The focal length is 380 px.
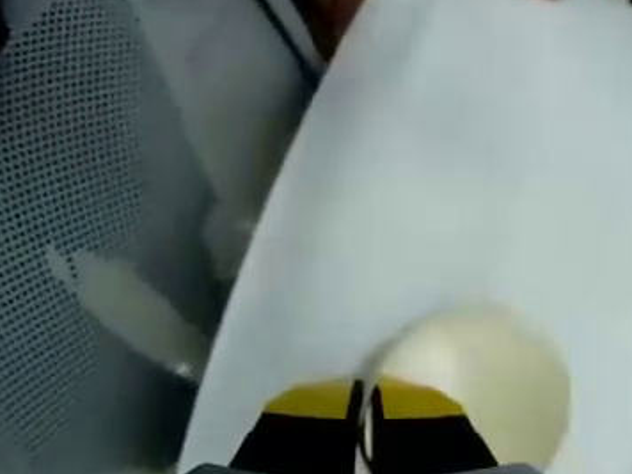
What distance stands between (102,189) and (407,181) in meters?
0.164

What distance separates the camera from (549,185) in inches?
8.28

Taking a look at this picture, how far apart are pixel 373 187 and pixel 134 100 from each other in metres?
0.138

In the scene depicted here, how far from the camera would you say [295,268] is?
0.198 metres

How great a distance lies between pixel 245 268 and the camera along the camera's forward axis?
19.9 centimetres

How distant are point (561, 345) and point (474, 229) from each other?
8.7cm

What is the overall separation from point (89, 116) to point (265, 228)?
11.0 centimetres

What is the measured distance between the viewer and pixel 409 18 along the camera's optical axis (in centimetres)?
26.6

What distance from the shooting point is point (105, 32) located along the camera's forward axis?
0.132 m

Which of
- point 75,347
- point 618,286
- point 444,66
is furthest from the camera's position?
point 444,66

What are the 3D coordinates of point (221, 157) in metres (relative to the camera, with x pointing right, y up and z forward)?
(-0.055, 0.045, 0.209)

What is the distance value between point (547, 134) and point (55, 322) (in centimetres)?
31.8

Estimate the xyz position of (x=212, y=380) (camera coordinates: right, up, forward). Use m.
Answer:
(-0.054, -0.073, 0.178)

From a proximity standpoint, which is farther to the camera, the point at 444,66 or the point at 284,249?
the point at 444,66

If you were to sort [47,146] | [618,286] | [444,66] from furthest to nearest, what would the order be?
[444,66]
[618,286]
[47,146]

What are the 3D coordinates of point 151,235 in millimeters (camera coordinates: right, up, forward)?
(-84, 0, 180)

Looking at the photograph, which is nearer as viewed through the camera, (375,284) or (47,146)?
(47,146)

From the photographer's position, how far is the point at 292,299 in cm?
19.2

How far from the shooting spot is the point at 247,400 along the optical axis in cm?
17.5

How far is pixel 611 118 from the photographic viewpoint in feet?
0.755

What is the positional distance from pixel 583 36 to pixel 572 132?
0.493 feet

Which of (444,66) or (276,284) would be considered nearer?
(276,284)

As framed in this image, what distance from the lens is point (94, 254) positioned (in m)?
0.156
